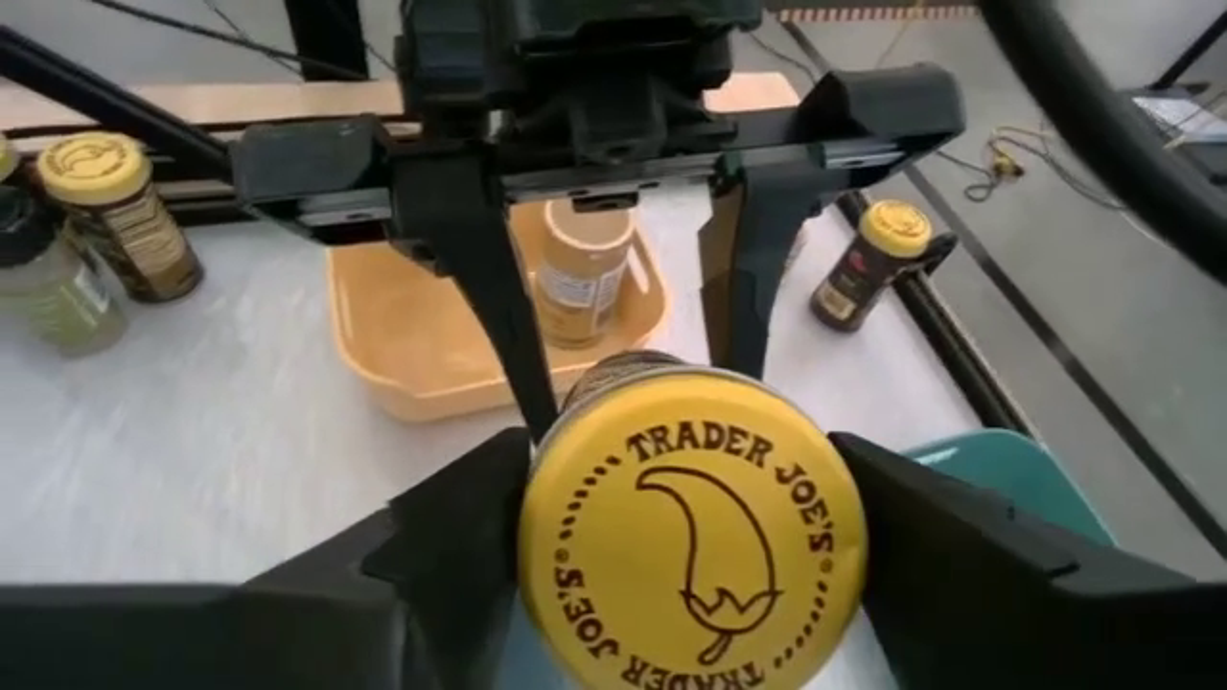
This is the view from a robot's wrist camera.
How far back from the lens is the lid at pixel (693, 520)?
I'd estimate 8.0 centimetres.

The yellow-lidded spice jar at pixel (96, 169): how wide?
Something like 4.8 centimetres.

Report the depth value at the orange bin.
Somewhere near 44.2 centimetres.

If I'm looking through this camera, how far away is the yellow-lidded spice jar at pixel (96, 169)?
Roughly 35.1 centimetres from the viewpoint.

